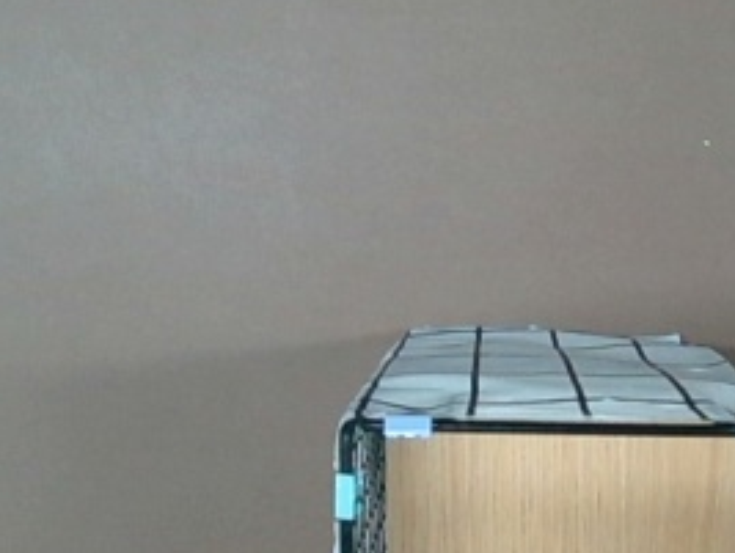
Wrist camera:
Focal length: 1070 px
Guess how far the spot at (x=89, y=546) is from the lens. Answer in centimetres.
58.6 centimetres.
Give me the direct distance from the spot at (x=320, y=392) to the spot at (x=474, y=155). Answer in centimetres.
That's roughly 14.7 centimetres.
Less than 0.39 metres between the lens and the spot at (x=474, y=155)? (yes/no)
no
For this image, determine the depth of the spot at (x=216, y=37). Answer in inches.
It's about 22.4 inches away.
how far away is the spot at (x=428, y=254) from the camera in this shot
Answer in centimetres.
The spot at (x=428, y=254) sits about 56.0 centimetres away.
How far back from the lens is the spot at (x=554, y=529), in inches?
I'd say 14.0 inches.
